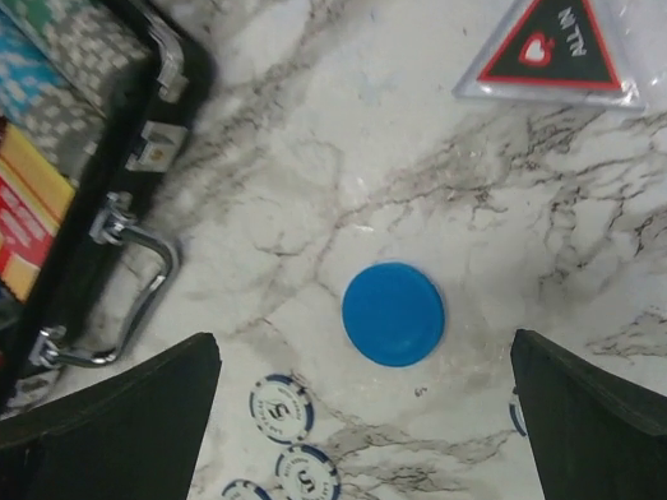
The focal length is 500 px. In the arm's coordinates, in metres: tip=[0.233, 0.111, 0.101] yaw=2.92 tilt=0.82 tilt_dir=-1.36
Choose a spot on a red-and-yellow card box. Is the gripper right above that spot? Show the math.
Red-and-yellow card box: at (26, 198)
Spot straight below the gripper: (449, 293)
Error right in the image ≈ -0.242 m
Error up in the image ≈ 0.046 m
Image right, in the arm's axes = (cos(yaw), sin(yaw)) = (cos(2.92), sin(2.92)) = (-0.976, 0.220)
Image up, in the arm's axes = (-sin(yaw), cos(yaw)) = (-0.220, -0.976)
Move = error right * image right + error up * image up = -0.242 * (-0.976, 0.220) + 0.046 * (-0.220, -0.976) = (0.226, -0.098) m
New position = tip + move = (0.233, 0.111) + (0.226, -0.098) = (0.459, 0.013) m
Distance to move = sqrt(0.226^2 + (-0.098)^2) = 0.246 m
Lined up (within 0.02 m)? 0.246 >= 0.02, so no
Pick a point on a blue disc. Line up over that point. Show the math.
Blue disc: at (394, 319)
Spot straight below the gripper: (449, 293)
Error right in the image ≈ -0.026 m
Error up in the image ≈ -0.013 m
Image right, in the arm's axes = (cos(yaw), sin(yaw)) = (cos(2.92), sin(2.92)) = (-0.976, 0.220)
Image up, in the arm's axes = (-sin(yaw), cos(yaw)) = (-0.220, -0.976)
Move = error right * image right + error up * image up = -0.026 * (-0.976, 0.220) + (-0.013) * (-0.220, -0.976) = (0.028, 0.007) m
New position = tip + move = (0.233, 0.111) + (0.028, 0.007) = (0.261, 0.118) m
Distance to move = sqrt(0.028^2 + 0.007^2) = 0.029 m
Already lined up (within 0.02 m)? 0.029 >= 0.02, so no
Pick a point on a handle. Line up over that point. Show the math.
Handle: at (116, 226)
Spot straight below the gripper: (449, 293)
Error right in the image ≈ -0.169 m
Error up in the image ≈ 0.031 m
Image right, in the arm's axes = (cos(yaw), sin(yaw)) = (cos(2.92), sin(2.92)) = (-0.976, 0.220)
Image up, in the arm's axes = (-sin(yaw), cos(yaw)) = (-0.220, -0.976)
Move = error right * image right + error up * image up = -0.169 * (-0.976, 0.220) + 0.031 * (-0.220, -0.976) = (0.158, -0.067) m
New position = tip + move = (0.233, 0.111) + (0.158, -0.067) = (0.391, 0.044) m
Distance to move = sqrt(0.158^2 + (-0.067)^2) = 0.172 m
Already lined up (within 0.02 m)? 0.172 >= 0.02, so no
